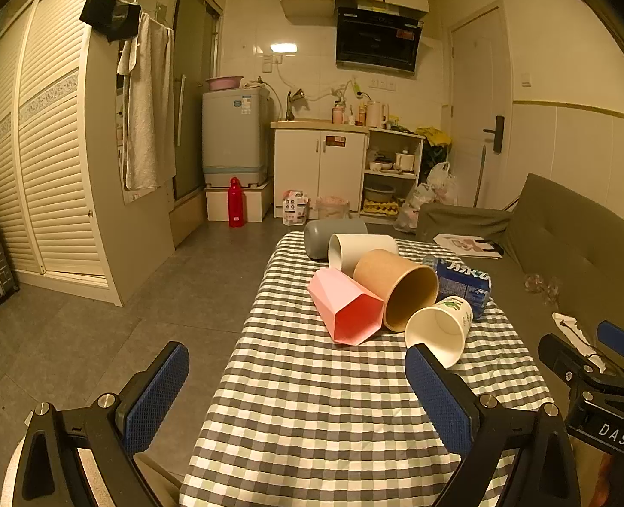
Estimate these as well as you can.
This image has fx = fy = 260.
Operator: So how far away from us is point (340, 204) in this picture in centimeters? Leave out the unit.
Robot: 184
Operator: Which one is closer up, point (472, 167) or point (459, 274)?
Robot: point (459, 274)
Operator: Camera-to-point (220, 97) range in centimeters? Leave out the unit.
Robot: 163
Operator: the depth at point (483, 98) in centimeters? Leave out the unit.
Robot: 137
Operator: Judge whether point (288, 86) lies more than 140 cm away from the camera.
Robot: Yes
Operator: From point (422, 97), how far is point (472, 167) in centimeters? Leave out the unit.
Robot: 88
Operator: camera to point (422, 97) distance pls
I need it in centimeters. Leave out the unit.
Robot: 199
